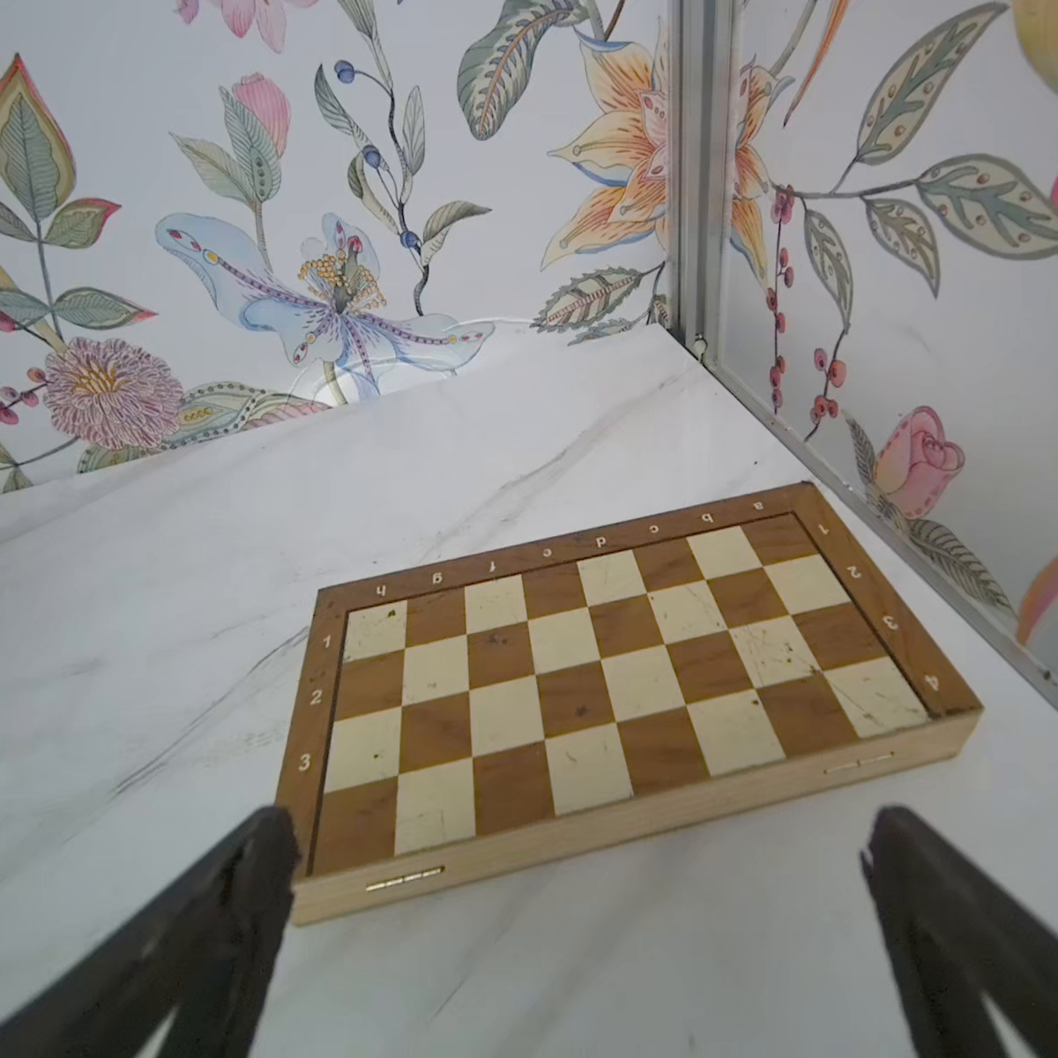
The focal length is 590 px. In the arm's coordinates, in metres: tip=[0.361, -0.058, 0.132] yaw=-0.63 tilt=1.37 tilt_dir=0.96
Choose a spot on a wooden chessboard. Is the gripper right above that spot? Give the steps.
Wooden chessboard: pixel (577, 692)
Going straight down, the gripper lands at: (624, 1052)
Offset right in the image ≈ -0.011 m
Offset up in the image ≈ 0.092 m
Image right, in the arm's axes = (cos(yaw), sin(yaw)) = (cos(-0.63), sin(-0.63)) = (0.808, -0.589)
Image up, in the arm's axes = (-sin(yaw), cos(yaw)) = (0.589, 0.808)
Move = offset right × image right + offset up × image up = -0.011 × (0.808, -0.589) + 0.092 × (0.589, 0.808) = (0.045, 0.081) m
Goal = tip + move = (0.361, -0.058) + (0.045, 0.081) = (0.406, 0.023) m
Length of the move = √(0.045² + 0.081²) = 0.093 m
Lined up (within 0.02 m)? 0.093 ≥ 0.02, so no
